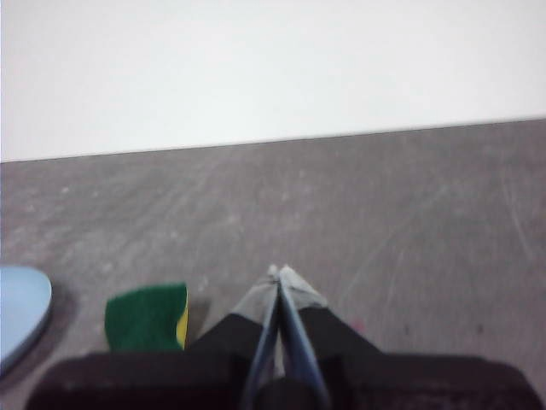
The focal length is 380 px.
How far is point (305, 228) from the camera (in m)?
0.46
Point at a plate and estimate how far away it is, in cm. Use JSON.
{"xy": [19, 318], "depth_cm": 37.0}
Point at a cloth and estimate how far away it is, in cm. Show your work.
Position in the image: (147, 318)
Edge pixels: (104, 319), (188, 316)
Apparent size = √((188 − 104)² + (319 − 316)²) = 84 px
True size ≈ 6.7 cm
Distance from the camera = focal length × true size / apparent size = 380 × 6.7 / 84 = 30.3 cm
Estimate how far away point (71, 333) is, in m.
0.35
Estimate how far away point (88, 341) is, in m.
0.34
